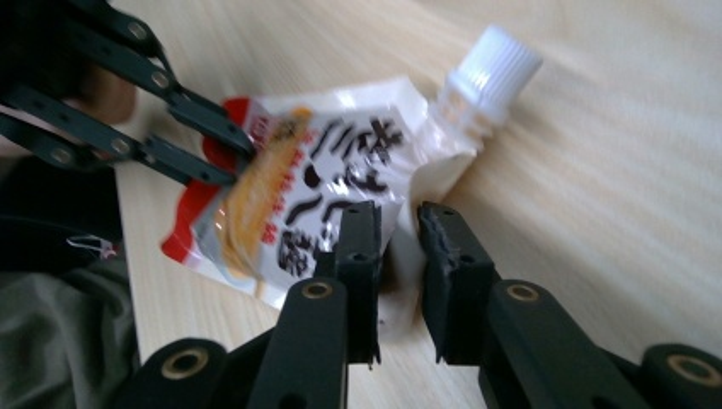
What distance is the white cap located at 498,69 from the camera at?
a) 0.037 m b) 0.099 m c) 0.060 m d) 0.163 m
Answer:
b
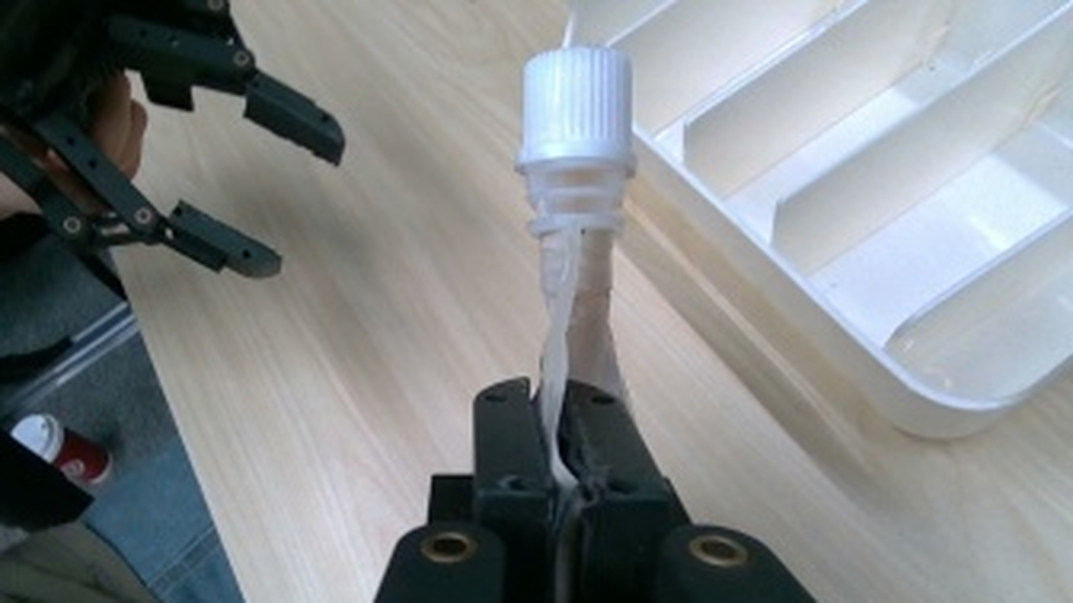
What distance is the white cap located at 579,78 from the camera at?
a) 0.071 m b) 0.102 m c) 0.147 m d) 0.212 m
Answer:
b
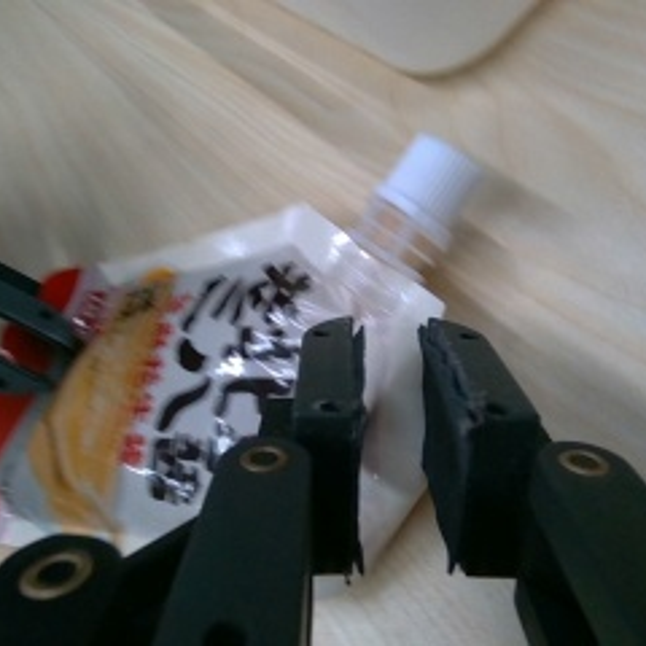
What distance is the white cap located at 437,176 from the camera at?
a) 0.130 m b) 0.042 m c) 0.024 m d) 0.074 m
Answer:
a
